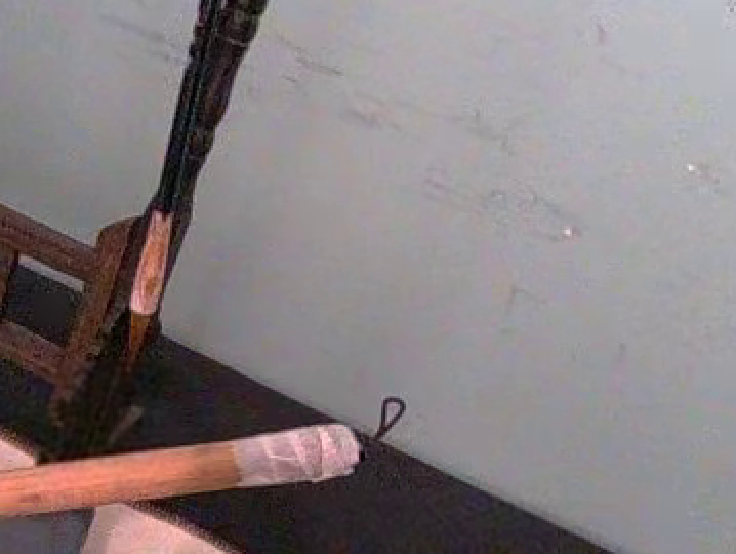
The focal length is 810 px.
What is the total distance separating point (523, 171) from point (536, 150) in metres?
0.012

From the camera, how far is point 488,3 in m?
0.403

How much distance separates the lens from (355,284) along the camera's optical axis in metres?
0.458

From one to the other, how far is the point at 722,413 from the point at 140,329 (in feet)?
1.036

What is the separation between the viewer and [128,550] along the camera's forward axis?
31.1 centimetres

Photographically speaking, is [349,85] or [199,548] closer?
[199,548]

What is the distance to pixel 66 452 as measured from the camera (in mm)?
302

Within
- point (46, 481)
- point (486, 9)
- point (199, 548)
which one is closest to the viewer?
point (46, 481)

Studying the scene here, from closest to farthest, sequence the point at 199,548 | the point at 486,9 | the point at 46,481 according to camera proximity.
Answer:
the point at 46,481 → the point at 199,548 → the point at 486,9

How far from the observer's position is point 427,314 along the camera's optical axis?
45.5 cm

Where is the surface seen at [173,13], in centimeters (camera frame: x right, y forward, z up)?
(-10.5, 43.2, 14.1)

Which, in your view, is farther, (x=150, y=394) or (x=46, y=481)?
(x=150, y=394)

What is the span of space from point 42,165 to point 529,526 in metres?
0.351

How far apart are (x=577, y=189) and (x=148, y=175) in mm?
235

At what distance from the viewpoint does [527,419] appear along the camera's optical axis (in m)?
0.463

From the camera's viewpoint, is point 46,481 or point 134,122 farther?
point 134,122

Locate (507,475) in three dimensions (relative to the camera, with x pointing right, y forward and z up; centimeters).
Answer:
(8.1, 47.5, -11.6)

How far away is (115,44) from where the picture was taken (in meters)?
0.442

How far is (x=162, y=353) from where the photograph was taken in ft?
1.506

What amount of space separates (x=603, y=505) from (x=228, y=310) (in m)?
0.245

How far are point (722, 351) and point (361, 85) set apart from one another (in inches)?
9.13

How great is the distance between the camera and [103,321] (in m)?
0.290

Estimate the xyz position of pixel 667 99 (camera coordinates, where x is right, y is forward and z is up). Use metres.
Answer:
(0.141, 0.402, 0.083)
